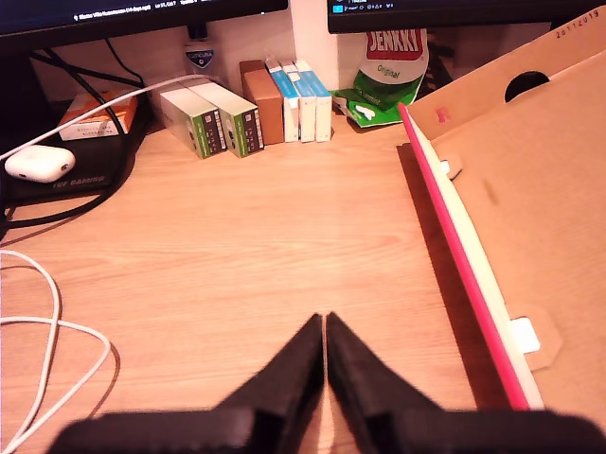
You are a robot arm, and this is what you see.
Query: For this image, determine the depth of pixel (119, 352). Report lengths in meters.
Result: 0.275 meters
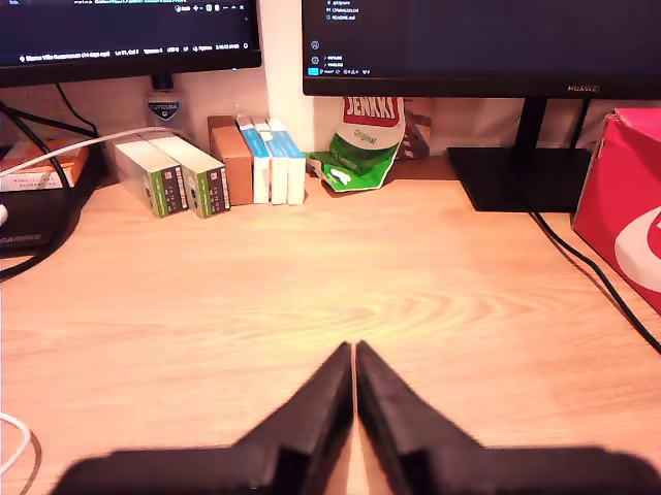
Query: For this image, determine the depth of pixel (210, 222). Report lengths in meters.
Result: 0.465 meters
